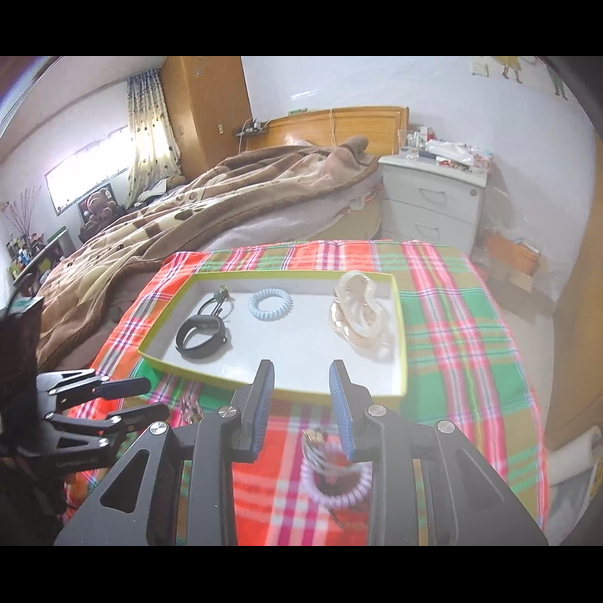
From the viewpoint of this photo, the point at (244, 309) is 29 cm away.
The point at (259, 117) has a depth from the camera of 149 cm.
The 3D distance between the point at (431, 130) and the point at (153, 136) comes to 248 cm.
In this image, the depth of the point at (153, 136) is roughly 154 cm.
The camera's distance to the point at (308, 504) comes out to 13 cm.
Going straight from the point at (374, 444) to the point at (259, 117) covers 227 cm.
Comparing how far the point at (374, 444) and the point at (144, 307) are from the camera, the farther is the point at (144, 307).
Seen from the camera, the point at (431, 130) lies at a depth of 76 cm.
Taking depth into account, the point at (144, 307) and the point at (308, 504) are 36 cm apart.
